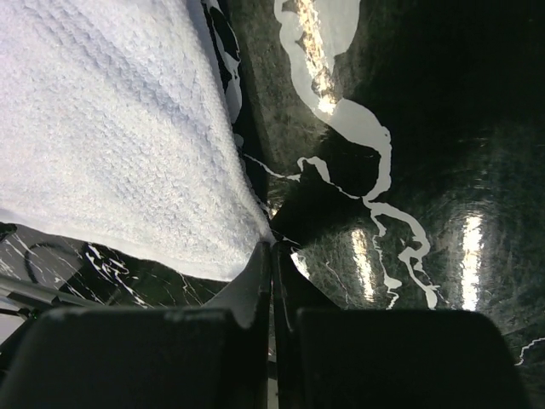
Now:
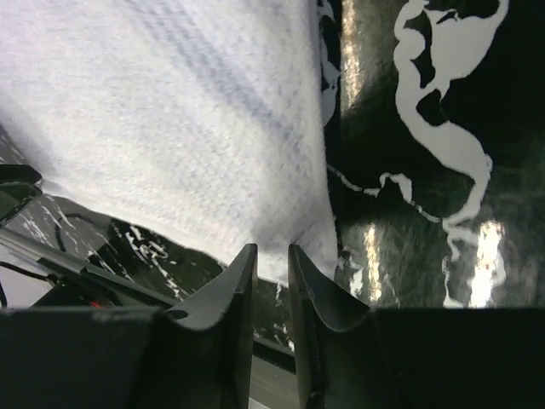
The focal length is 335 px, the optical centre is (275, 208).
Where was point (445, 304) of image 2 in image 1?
[386, 283]
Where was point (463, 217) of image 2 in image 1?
[379, 191]
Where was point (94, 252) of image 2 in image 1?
[61, 278]
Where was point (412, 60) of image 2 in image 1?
[297, 42]
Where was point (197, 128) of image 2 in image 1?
[121, 131]
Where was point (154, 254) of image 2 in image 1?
[116, 271]
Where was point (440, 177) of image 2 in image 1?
[349, 154]
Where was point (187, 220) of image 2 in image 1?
[133, 229]
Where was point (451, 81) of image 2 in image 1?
[335, 57]
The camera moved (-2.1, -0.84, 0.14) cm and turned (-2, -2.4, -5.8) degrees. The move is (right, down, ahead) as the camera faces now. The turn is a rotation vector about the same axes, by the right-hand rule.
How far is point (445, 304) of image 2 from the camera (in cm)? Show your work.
In image 1: (386, 283)
Lens distortion: small
Corrected for the turn = (386, 283) rotated by (2, 2.4, 5.8) degrees = (393, 283)
Disparity in x = 393 − 445 = -52 px
Pixels from centre = 393 − 275 = 118 px
Depth = (focal length × move right − pixels from centre × move ahead) / disparity = (335 × (-2.1) − 118 × 0.14) / (-52) = (-703.5 − 16.52) / (-52) = -720.02 / (-52) = 13.8 cm
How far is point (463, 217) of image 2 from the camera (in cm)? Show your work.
In image 1: (379, 191)
Lens distortion: small
Corrected for the turn = (379, 191) rotated by (2, 2.4, 5.8) degrees = (397, 190)
Disparity in x = 397 − 463 = -66 px
Pixels from centre = 397 − 275 = 122 px
Depth = (focal length × move right − pixels from centre × move ahead) / disparity = (335 × (-2.1) − 122 × 0.14) / (-66) = (-703.5 − 17.08) / (-66) = -720.58 / (-66) = 10.9 cm
